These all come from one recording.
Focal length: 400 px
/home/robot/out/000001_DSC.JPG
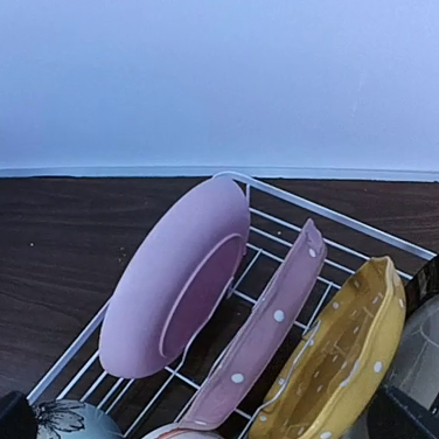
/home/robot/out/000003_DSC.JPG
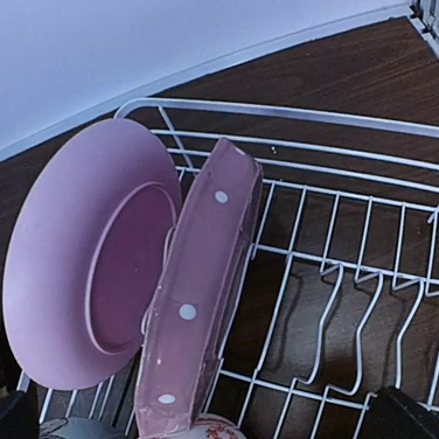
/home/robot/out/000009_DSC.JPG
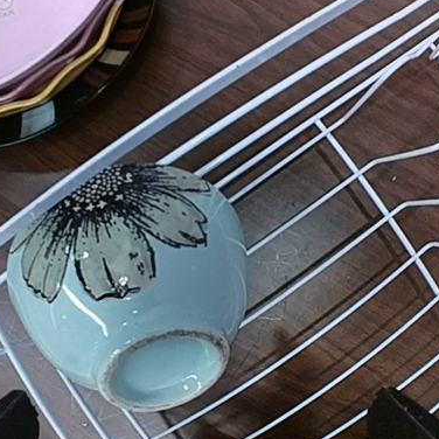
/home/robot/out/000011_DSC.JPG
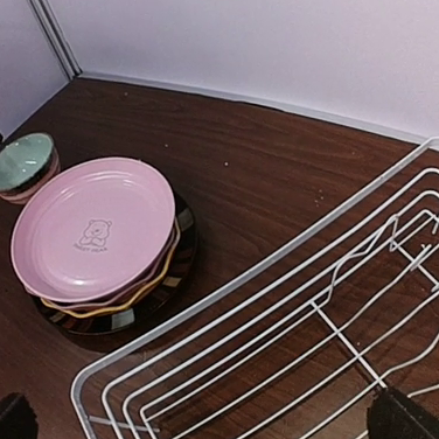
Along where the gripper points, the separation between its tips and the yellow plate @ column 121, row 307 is 10.0 in.
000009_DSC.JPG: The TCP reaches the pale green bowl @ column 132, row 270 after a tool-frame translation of 1.0 in left, 0.5 in up and 2.1 in forward.
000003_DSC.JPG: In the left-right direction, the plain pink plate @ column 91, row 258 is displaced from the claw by 2.3 in left.
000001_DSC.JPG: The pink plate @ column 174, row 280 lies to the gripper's left.
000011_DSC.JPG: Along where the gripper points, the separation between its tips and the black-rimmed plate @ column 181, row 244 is 13.0 in.
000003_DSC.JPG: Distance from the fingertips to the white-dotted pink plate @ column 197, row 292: 2.8 in.
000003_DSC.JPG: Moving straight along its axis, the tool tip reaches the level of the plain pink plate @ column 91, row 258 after 4.6 in.
